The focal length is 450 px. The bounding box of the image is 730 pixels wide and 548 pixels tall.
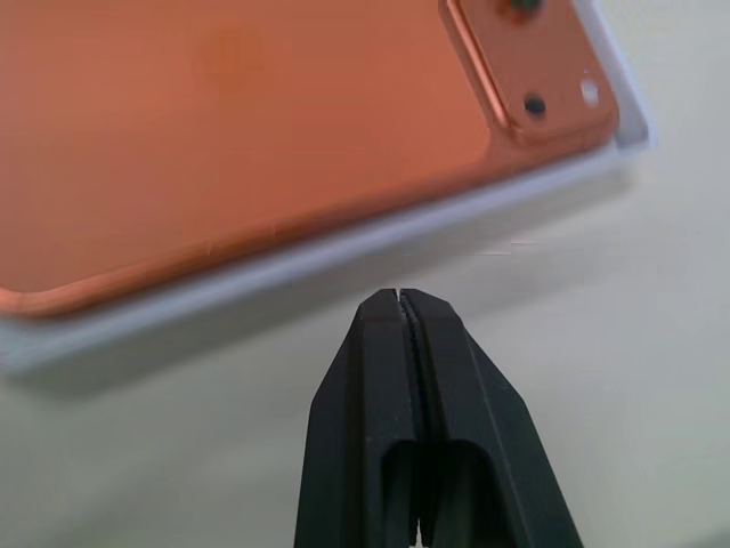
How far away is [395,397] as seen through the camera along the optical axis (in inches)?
2.51

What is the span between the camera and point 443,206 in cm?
12.8

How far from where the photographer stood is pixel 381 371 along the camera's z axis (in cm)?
6.7

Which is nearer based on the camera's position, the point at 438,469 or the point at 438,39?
the point at 438,469

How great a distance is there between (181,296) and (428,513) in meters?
0.070

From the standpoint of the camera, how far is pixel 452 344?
7.1 cm

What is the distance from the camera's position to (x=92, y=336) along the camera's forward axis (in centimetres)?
9.8

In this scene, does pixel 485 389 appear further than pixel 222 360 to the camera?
No

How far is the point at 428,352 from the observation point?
0.231 feet

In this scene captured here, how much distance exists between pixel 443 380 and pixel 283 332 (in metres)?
0.051

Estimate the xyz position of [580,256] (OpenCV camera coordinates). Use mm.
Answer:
(71, -6, 143)

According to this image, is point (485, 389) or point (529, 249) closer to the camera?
point (485, 389)

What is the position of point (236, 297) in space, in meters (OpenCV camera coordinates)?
(-0.029, 0.006, 0.105)

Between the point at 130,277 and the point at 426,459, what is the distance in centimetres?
7.2

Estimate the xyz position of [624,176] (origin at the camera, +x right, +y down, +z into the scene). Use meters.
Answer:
(0.090, -0.033, 0.152)

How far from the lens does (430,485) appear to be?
6.3 cm

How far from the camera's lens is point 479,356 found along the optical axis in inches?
2.79

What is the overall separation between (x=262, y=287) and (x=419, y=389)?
0.052 m

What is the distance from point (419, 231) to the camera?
12.4 centimetres

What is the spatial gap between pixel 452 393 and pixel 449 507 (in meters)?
0.016
